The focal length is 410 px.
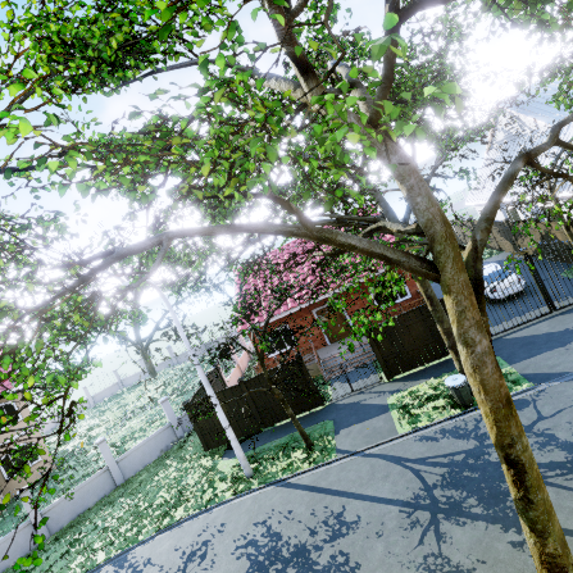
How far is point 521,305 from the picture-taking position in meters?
19.9

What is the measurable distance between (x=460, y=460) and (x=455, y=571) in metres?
3.44

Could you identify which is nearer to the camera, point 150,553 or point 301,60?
point 301,60

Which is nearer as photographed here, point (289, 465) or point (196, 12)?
point (196, 12)

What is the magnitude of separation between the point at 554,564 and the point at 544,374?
9632 mm

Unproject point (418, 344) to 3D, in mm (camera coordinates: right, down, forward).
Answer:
(5572, 2357, 18394)

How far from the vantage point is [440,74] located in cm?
1305

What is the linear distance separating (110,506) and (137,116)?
20.6 m

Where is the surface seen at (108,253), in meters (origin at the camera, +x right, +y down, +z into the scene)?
(-3.28, -0.63, 7.26)

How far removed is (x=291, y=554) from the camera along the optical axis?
11861 mm

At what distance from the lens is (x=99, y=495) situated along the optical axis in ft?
68.1

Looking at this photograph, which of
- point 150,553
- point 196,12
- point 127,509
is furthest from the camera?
point 127,509

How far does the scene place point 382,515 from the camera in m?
11.7

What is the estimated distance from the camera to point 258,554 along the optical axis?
12.4 m

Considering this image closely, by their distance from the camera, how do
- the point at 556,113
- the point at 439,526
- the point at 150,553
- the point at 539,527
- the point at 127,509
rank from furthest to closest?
the point at 556,113
the point at 127,509
the point at 150,553
the point at 439,526
the point at 539,527

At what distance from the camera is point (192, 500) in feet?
54.6

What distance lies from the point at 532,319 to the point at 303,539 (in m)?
12.5

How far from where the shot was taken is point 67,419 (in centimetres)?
4315

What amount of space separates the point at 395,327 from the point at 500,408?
41.0ft

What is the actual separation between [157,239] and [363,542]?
9.30 m

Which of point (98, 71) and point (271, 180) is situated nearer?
point (271, 180)

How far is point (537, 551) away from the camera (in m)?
6.27

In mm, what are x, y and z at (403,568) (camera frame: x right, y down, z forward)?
(2530, 6184, 10024)
